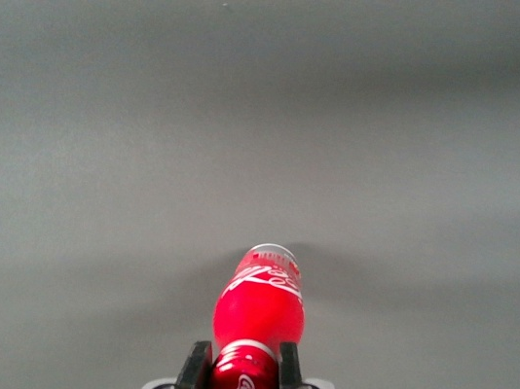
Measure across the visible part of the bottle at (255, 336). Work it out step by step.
Real size: about 4.2 cm
Opposite edges: (215, 334), (299, 340)
Size in the image = sqrt((299 - 215)^2 + (340 - 334)^2) = 84 px
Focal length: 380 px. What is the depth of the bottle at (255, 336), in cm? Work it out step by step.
Distance = focal length * real size / size in the image = 380 * 4.2 / 84 = 19.0 cm
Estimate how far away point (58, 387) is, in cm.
34.0
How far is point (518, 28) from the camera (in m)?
0.295
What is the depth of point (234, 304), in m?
0.187
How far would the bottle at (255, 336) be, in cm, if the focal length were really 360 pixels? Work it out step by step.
Distance = focal length * real size / size in the image = 360 * 4.2 / 84 = 18.0 cm
